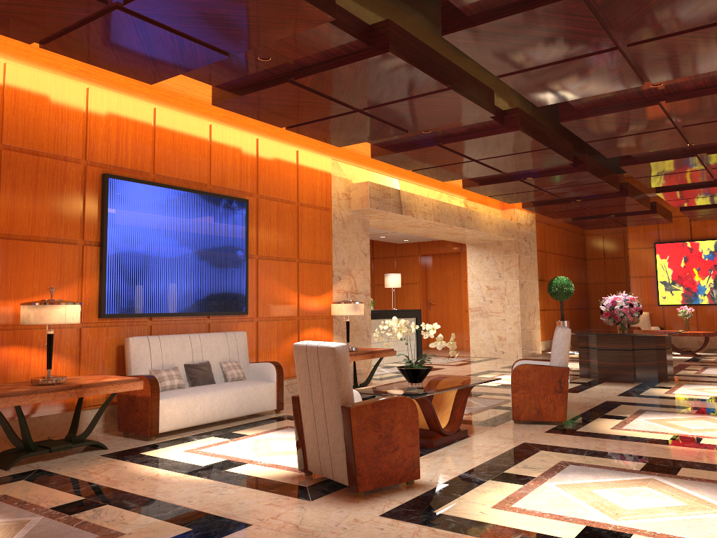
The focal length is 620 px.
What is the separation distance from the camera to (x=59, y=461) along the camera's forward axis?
4992 mm

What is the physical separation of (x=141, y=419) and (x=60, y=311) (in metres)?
1.38

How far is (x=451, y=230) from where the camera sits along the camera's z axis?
494 inches

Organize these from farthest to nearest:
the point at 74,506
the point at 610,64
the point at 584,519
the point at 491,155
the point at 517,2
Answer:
the point at 491,155 > the point at 610,64 > the point at 517,2 > the point at 74,506 > the point at 584,519

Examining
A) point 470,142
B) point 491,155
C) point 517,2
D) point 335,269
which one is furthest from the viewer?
point 335,269

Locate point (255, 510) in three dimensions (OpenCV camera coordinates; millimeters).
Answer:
(-614, 1582, 3690)

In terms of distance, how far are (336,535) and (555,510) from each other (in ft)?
4.29

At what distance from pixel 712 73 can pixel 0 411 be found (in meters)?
7.04

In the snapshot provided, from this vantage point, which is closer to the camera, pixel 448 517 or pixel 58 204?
pixel 448 517

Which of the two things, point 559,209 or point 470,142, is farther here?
point 559,209

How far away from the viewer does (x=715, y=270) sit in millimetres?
16250

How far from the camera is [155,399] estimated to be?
575 centimetres

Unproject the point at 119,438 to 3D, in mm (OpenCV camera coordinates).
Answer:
(-2263, 1835, 5872)

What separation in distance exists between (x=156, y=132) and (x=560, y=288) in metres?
12.0

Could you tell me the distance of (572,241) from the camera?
19307 millimetres

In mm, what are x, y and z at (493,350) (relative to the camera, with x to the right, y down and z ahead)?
(3220, 2529, 14747)

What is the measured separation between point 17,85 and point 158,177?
167 cm

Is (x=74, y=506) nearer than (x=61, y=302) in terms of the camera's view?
Yes

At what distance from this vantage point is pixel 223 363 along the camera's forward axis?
22.7 ft

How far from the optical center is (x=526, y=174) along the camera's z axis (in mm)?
10371

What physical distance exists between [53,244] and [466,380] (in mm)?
4091

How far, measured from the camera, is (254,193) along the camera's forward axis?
26.4 ft

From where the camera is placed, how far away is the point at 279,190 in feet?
27.7
